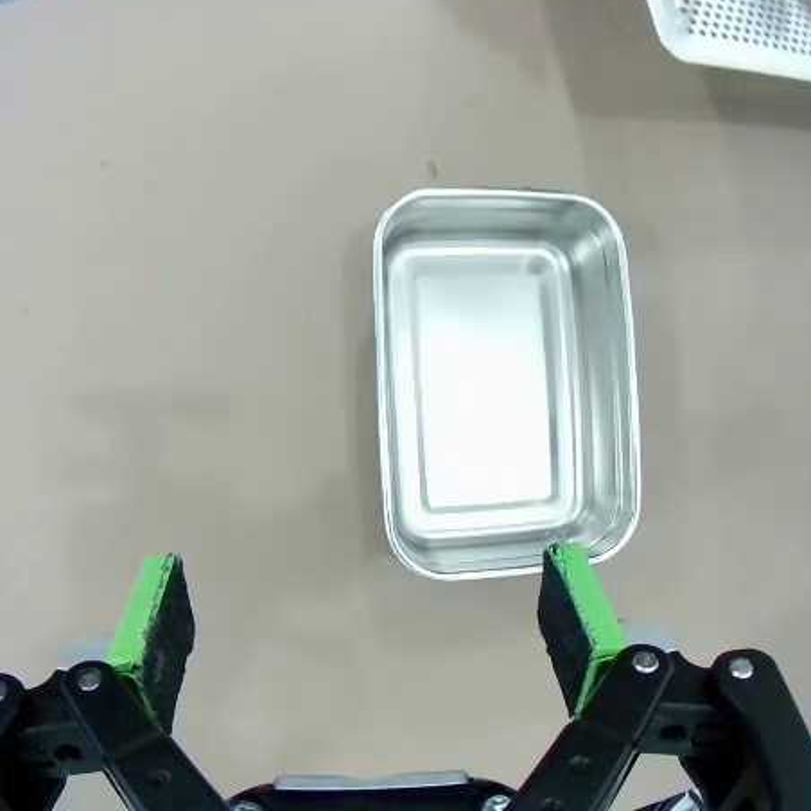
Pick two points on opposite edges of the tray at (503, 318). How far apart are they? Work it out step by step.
True span: about 19.8 cm
Opposite edges: (499, 191), (513, 573)
Span in pixels = sqrt((513 - 499)^2 + (573 - 191)^2) = 382 px
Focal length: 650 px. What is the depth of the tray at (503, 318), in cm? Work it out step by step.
Distance from the camera = focal length * true span / span in pixels = 650 * 19.8 / 382 = 33.7 cm
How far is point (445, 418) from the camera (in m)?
0.355
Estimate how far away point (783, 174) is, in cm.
38.8
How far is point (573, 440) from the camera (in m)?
0.358
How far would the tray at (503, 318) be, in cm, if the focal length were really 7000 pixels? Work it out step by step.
Distance from the camera = focal length * true span / span in pixels = 7000 * 19.8 / 382 = 362.8 cm
